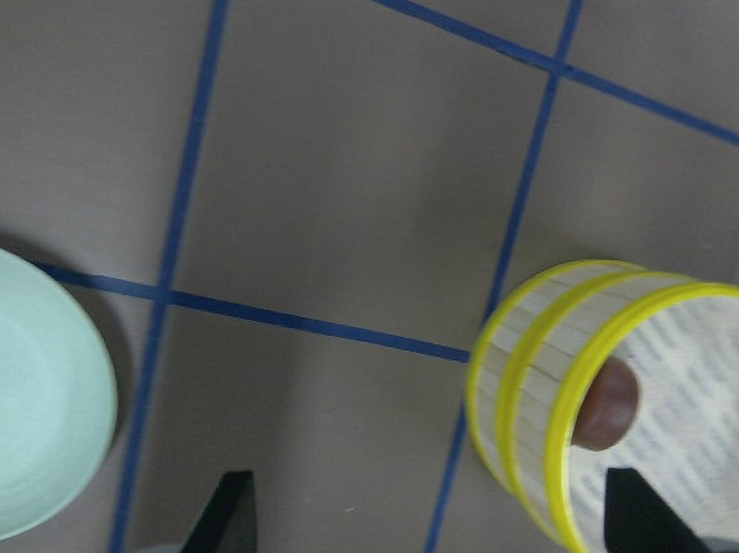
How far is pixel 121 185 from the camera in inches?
15.02

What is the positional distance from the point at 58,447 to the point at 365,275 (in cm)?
24.1

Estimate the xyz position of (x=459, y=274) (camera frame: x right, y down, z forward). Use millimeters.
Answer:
(70, -1, 448)

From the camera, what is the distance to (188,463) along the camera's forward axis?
16.58 inches

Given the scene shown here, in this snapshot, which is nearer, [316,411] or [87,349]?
[87,349]

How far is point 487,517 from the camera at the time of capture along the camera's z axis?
19.20 inches

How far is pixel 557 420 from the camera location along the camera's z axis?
1.136 ft

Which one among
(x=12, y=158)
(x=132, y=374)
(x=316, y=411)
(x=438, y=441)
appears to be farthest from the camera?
(x=438, y=441)

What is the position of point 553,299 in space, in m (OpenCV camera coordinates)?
(0.134, 0.017, 0.415)

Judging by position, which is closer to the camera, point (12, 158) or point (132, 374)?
point (12, 158)

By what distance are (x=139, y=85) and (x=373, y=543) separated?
15.19 inches

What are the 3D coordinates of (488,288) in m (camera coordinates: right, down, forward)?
(0.095, 0.009, 0.456)

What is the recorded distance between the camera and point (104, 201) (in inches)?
14.98

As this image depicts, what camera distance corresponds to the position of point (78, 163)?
0.373m

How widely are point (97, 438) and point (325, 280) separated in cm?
18.6

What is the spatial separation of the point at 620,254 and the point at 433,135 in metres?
0.194

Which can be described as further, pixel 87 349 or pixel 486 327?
pixel 486 327

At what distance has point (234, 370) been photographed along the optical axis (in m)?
0.418

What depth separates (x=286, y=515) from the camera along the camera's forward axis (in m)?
0.445

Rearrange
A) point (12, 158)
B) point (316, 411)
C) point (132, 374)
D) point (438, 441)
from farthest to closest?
point (438, 441) → point (316, 411) → point (132, 374) → point (12, 158)

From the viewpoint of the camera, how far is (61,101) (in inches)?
14.39

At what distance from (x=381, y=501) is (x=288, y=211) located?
9.60 inches

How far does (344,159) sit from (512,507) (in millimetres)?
327
